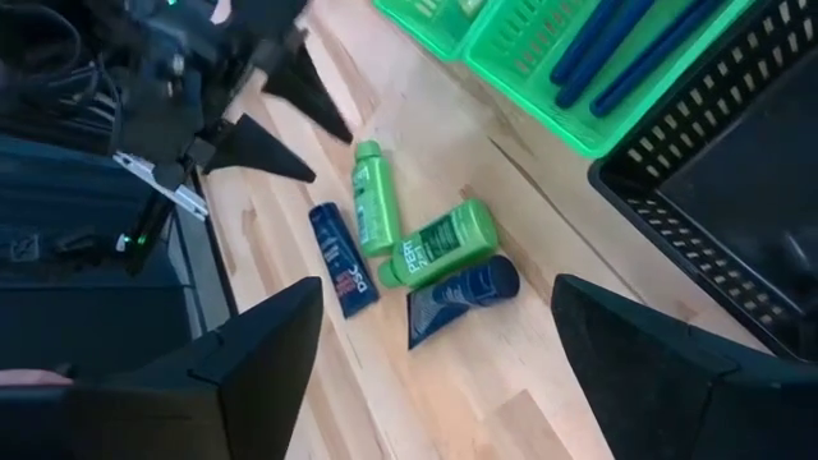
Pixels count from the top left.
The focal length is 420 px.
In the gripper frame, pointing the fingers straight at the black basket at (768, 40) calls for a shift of 14.4 cm right and 6.9 cm up.
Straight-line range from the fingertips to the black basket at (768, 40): 18.6 cm.
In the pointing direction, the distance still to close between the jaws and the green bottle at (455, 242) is 16.4 cm.
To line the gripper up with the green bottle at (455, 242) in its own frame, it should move 2.3 cm right and 5.2 cm down.
